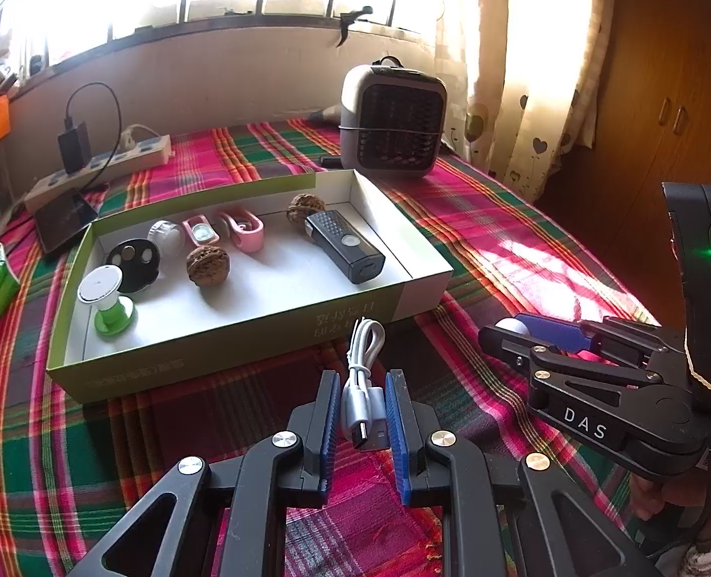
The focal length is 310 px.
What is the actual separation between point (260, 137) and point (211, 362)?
409 millimetres

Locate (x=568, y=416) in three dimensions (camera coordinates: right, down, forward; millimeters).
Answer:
(82, 49, 91)

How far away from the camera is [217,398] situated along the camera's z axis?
0.141 m

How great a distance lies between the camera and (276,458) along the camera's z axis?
6.8 cm

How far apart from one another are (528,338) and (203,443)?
17.6cm

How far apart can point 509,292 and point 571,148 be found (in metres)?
0.873

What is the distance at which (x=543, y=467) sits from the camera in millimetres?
58

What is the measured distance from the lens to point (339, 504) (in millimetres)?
112

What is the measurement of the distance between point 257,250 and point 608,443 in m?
0.238

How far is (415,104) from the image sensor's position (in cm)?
28.3

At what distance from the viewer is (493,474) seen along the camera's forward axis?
0.063 meters

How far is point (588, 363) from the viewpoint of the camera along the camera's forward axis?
10.7cm

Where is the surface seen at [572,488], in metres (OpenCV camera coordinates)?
(0.052, 0.048, 0.049)

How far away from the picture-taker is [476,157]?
48.4cm

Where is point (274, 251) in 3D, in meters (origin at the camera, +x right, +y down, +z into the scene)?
(-0.060, -0.028, 0.225)

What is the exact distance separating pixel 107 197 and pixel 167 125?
0.810ft

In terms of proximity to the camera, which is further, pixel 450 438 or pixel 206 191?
pixel 206 191

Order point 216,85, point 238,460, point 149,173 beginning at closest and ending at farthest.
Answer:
point 238,460
point 149,173
point 216,85

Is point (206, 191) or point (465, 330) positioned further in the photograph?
point (206, 191)

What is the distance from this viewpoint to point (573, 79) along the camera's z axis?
0.547 m

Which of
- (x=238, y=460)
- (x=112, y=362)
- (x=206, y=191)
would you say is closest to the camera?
(x=238, y=460)

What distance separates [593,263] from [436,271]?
0.845 feet

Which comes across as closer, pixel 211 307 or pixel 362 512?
pixel 362 512
